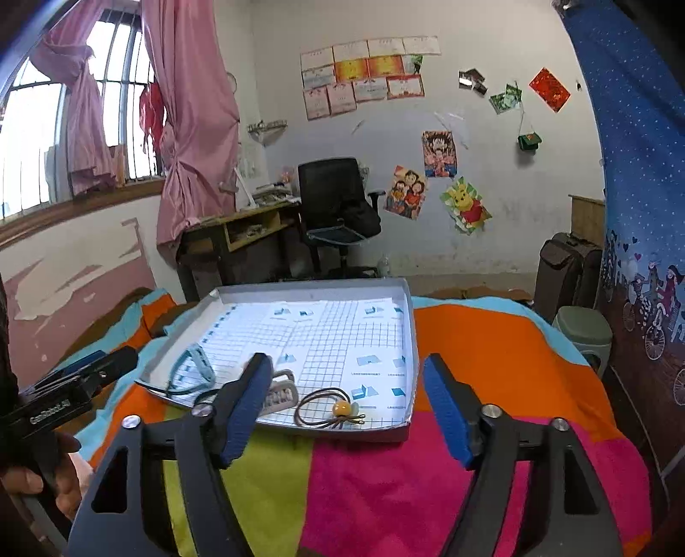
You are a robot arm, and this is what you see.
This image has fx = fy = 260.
How far does the camera sit from the desk @ 239,227? Answer: 125.6 centimeters
Is there a yellow bead in view? Answer: yes
